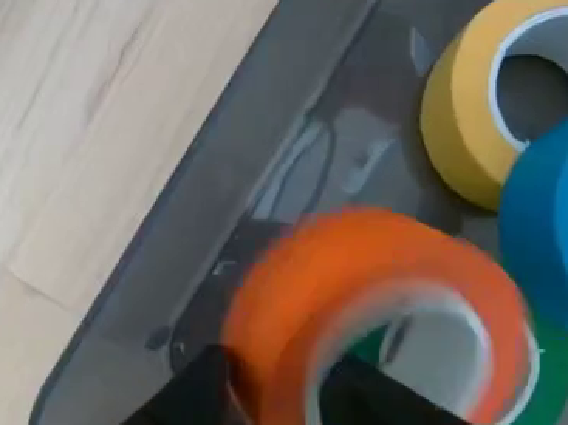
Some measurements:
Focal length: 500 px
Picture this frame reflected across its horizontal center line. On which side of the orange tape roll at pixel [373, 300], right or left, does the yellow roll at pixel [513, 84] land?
right

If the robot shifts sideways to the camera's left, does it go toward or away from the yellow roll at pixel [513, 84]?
away from

